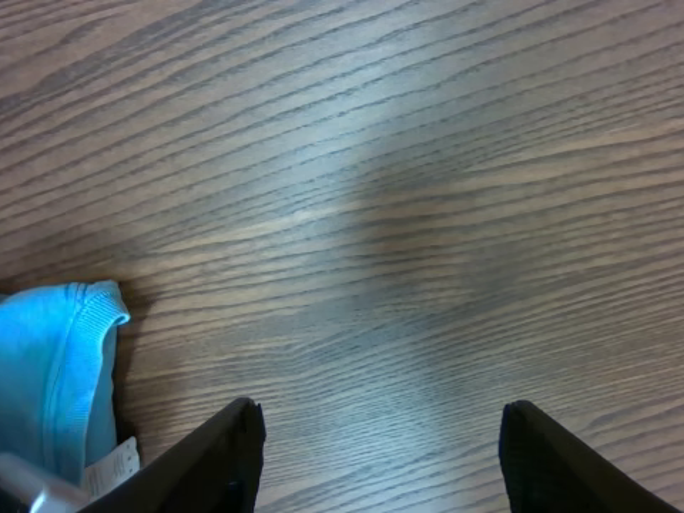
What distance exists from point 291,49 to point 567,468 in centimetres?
22.8

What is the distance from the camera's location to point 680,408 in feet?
0.860

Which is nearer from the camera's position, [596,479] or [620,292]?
[596,479]

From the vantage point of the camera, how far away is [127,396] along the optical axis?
0.290 metres

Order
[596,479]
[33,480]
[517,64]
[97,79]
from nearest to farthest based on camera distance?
1. [596,479]
2. [33,480]
3. [517,64]
4. [97,79]

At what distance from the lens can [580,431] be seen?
271mm

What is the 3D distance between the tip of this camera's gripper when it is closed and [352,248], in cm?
16.8

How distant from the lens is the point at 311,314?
269mm

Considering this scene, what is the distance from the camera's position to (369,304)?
0.867ft

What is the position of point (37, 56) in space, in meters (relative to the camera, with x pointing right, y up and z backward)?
(-0.156, 0.103, -0.249)

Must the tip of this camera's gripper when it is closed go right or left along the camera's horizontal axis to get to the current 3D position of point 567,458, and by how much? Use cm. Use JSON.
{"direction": "right", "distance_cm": 2.5}

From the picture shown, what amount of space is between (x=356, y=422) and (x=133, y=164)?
0.639 feet

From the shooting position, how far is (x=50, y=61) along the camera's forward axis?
0.249 meters

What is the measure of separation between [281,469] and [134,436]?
3.65 inches

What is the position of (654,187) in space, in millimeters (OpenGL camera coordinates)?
(169, 37, -235)

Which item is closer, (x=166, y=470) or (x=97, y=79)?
(x=166, y=470)

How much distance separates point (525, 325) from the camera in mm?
259

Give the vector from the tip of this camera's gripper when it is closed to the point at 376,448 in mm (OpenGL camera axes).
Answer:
(14, -84, -190)

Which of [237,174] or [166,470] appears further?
[237,174]

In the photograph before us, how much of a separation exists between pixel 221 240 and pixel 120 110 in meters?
0.085

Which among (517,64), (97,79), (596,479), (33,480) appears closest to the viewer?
(596,479)

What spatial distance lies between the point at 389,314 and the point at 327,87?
5.03 inches

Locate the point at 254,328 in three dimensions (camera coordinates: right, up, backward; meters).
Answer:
(-0.050, -0.042, -0.273)

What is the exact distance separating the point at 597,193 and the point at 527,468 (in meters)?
0.206

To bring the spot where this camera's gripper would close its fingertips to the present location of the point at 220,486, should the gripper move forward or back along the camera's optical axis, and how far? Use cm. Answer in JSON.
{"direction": "back", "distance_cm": 1.9}

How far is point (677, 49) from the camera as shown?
219 mm

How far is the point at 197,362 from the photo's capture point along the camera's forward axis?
28.1 cm
